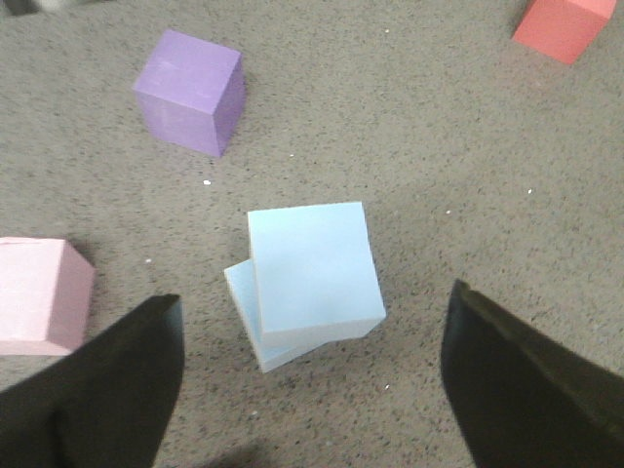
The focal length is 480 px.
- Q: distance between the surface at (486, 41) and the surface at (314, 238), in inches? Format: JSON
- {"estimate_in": 13.3}
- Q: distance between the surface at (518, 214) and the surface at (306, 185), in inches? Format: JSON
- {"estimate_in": 6.8}
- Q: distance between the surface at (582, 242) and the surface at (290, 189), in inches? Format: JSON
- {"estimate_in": 9.3}
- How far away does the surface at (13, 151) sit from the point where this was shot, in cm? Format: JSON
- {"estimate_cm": 37.2}
